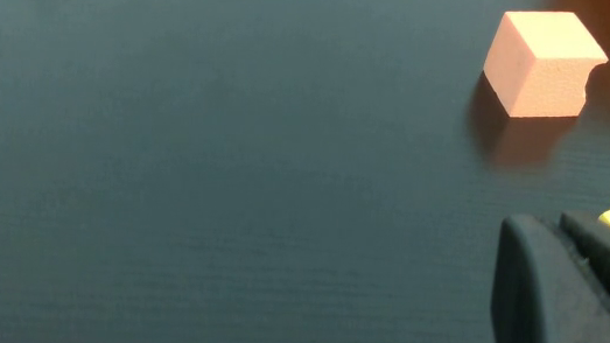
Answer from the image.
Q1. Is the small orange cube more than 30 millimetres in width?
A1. yes

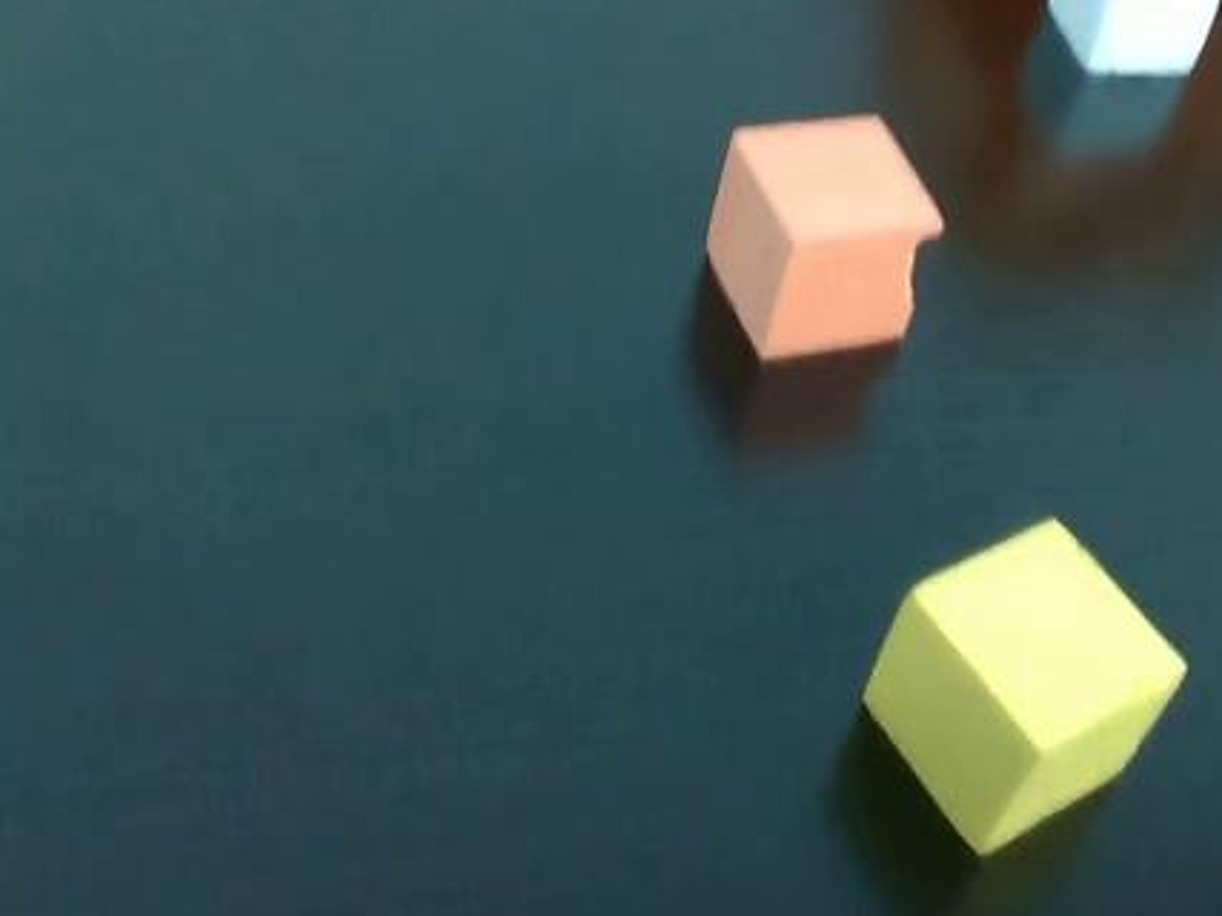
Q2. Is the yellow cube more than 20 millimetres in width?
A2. yes

